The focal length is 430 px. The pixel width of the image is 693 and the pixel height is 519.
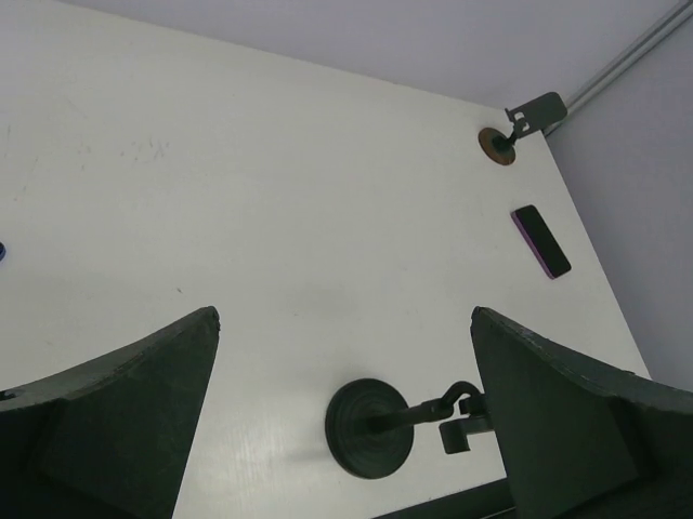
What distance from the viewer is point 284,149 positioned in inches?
24.55

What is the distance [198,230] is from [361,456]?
1.059 ft

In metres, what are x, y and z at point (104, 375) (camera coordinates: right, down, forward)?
(-0.050, 0.022, 0.086)

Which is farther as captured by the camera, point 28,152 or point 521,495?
point 28,152

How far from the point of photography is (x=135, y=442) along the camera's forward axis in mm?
92

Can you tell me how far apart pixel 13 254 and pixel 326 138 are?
43.4 centimetres

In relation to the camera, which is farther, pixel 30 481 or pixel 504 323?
pixel 504 323

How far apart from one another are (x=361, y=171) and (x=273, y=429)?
15.95 inches

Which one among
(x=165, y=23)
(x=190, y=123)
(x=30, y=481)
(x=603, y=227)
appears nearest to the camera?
(x=30, y=481)

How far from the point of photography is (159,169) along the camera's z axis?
0.524 metres

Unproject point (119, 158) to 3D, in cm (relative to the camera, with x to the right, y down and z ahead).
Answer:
(-27.7, -13.0, 50.8)

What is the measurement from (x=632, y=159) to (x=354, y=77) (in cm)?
58.5

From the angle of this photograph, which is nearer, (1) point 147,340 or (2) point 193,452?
(1) point 147,340

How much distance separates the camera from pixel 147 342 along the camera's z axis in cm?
10.8

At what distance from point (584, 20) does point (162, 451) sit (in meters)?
0.962

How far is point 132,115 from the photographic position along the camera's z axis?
0.540 m

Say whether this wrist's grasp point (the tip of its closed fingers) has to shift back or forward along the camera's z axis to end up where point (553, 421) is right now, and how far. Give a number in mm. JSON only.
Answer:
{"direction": "back", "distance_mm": 60}

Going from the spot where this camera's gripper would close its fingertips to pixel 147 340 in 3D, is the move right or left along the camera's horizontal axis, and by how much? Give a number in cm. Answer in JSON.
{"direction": "left", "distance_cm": 5.1}

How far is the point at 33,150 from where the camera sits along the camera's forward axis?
0.467 meters

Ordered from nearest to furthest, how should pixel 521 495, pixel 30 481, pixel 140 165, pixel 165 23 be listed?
pixel 30 481 < pixel 521 495 < pixel 140 165 < pixel 165 23

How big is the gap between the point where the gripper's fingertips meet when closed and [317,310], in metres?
0.391

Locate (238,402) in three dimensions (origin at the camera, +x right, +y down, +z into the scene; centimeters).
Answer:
(-11.8, 14.5, 45.1)

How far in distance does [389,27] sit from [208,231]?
0.476 m

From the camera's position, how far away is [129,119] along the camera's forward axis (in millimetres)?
535

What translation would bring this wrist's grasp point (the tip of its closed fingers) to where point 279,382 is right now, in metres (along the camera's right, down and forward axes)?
(-0.076, 0.114, 0.329)

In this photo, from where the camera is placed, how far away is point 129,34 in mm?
591

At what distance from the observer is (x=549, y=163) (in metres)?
0.933
